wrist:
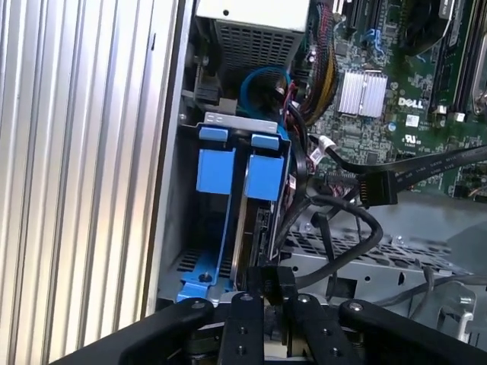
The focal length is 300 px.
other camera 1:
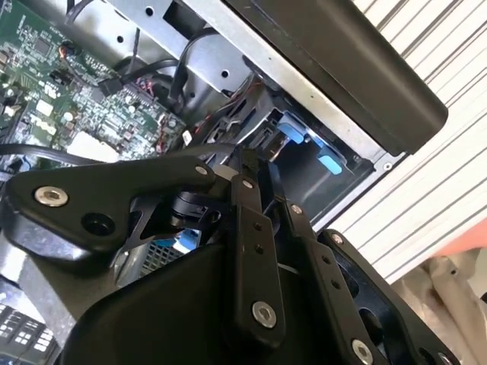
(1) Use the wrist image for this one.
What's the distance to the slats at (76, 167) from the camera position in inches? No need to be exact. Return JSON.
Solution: {"value_in": 13}
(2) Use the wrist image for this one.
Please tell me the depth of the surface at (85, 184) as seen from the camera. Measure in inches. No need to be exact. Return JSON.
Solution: {"value_in": 13}
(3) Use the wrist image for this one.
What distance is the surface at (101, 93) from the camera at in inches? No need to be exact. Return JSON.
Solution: {"value_in": 13}
